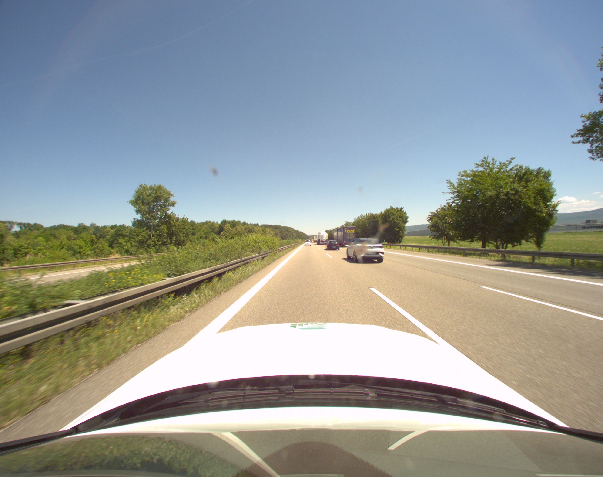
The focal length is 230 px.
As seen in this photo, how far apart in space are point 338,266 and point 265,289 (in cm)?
639

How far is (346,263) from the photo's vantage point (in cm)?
1433

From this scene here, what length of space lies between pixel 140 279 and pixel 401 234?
5104cm

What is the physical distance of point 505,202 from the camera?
2065 centimetres

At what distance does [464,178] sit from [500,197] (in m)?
5.48

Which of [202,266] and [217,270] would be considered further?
[217,270]

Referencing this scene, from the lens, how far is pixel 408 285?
7282mm

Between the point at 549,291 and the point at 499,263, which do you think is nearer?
the point at 549,291

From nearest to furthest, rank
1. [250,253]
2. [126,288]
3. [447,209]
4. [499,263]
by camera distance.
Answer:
[126,288]
[250,253]
[499,263]
[447,209]

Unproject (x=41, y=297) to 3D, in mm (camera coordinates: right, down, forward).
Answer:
(-3595, 804, 3072)

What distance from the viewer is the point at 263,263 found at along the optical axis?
13412 millimetres

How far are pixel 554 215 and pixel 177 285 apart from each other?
27.0 metres

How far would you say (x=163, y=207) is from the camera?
3732 cm

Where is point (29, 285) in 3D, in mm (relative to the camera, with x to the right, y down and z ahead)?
(-3819, 663, 3124)

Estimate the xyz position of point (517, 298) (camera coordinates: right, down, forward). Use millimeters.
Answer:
(5192, 1494, 5531)

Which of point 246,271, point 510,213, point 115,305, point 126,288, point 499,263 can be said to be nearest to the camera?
point 115,305

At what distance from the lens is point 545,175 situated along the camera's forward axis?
20169mm

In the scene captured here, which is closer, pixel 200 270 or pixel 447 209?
pixel 200 270

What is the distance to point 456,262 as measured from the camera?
46.1 ft

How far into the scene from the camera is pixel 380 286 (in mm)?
7133

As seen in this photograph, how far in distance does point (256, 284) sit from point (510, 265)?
1366cm

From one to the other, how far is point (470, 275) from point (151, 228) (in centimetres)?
4196

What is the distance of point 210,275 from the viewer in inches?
282
